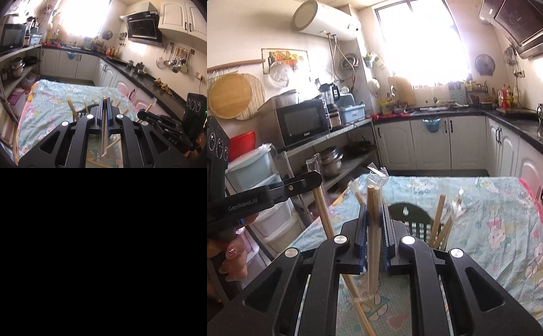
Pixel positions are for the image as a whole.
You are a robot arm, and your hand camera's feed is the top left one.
A straight line from the basket near [80, 115] to point [40, 97] would be 31.4 centimeters long.
The light cartoon-print cloth near [51, 101] sits 39.8 centimeters from the camera.
The depth of point [35, 93] is 37.8 centimeters.
The distance between the camera and the basket near [80, 115] comes out to 28.4 centimeters.
In this photo, of point [109, 70] and point [40, 97], the more distant one is point [109, 70].
